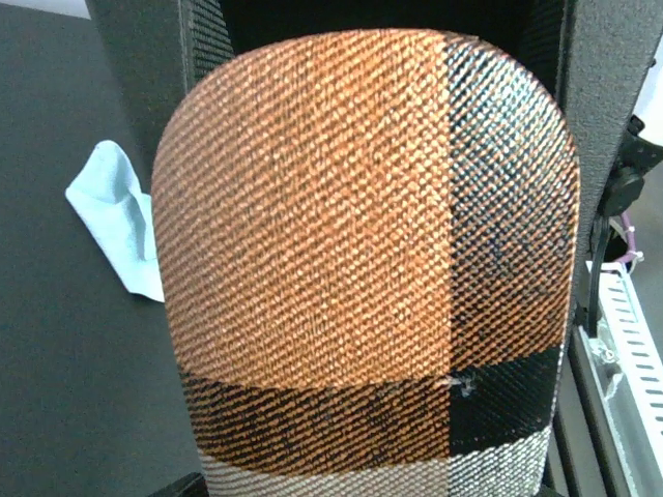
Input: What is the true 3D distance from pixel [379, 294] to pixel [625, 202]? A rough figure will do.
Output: The distance separating pixel [379, 294] and pixel [625, 202] is roughly 14 inches.
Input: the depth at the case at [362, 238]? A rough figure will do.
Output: The camera's distance to the case at [362, 238] comes out to 2 inches.
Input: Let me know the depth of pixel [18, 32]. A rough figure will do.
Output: The z-distance from the camera to pixel [18, 32] is 20 inches.
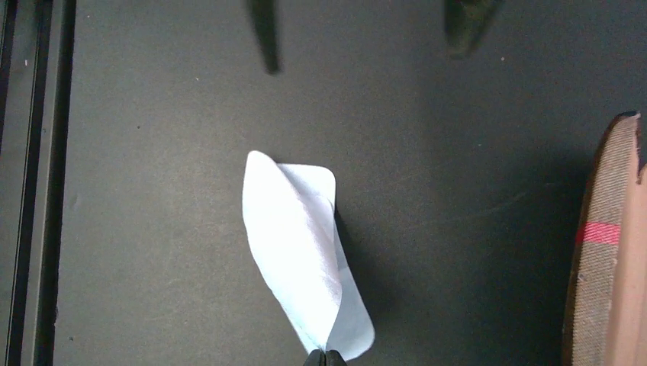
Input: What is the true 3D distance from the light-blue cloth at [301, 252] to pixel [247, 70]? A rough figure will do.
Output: The distance separating the light-blue cloth at [301, 252] and pixel [247, 70] is roughly 6 inches.
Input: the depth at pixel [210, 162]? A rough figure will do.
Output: The camera's distance to pixel [210, 162] comes out to 9 inches.
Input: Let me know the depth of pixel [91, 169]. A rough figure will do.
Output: The z-distance from the camera to pixel [91, 169] is 9 inches.
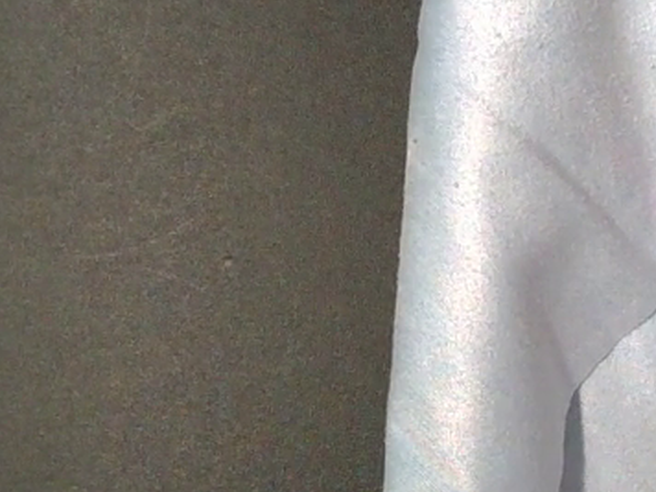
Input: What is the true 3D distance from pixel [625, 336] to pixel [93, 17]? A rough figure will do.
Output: The distance separating pixel [625, 336] and pixel [93, 17] is roughly 4 inches.
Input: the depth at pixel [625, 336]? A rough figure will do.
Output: The camera's distance to pixel [625, 336] comes out to 5 inches.
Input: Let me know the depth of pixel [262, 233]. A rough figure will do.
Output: The z-distance from the camera to pixel [262, 233] is 5 inches.
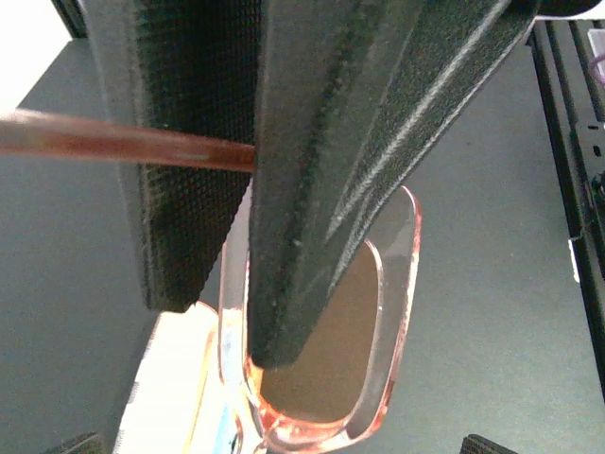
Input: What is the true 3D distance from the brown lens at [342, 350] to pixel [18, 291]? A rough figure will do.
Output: The distance separating the brown lens at [342, 350] and pixel [18, 291] is roughly 17 inches.
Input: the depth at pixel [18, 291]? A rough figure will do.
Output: The camera's distance to pixel [18, 291] comes out to 16 inches.
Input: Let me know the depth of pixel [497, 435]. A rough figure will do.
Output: The z-distance from the camera to pixel [497, 435] is 12 inches.
